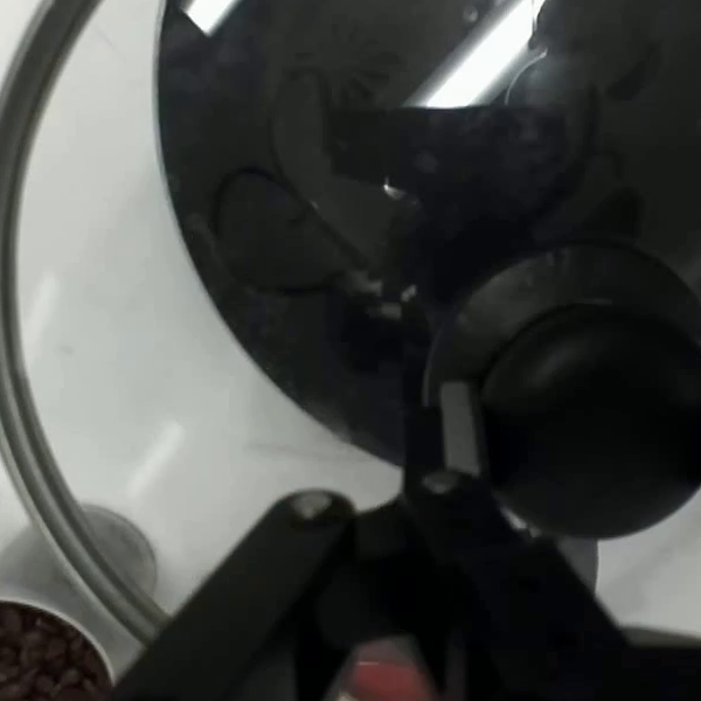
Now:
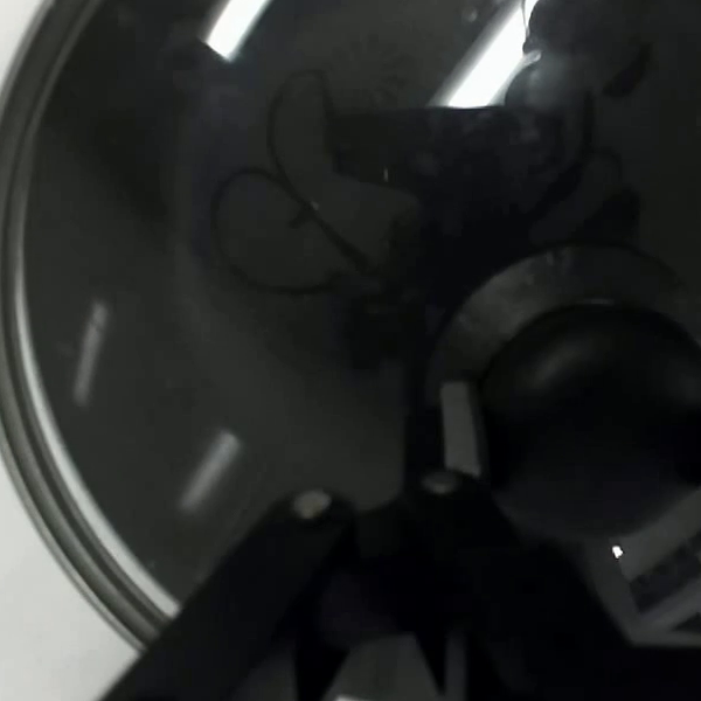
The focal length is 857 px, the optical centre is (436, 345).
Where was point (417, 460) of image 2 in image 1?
on the gripper
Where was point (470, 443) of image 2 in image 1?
on the gripper
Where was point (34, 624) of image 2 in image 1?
[107, 417]
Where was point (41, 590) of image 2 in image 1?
[117, 387]
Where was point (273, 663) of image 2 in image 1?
on the gripper
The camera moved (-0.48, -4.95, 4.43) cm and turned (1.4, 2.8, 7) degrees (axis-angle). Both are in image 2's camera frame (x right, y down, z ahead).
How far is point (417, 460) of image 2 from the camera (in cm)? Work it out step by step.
Match in image 1: it moves with the camera, so can't triangulate
Estimated depth ≈ 14.2 cm
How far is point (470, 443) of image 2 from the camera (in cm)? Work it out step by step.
Match in image 1: it moves with the camera, so can't triangulate
Estimated depth ≈ 14.0 cm
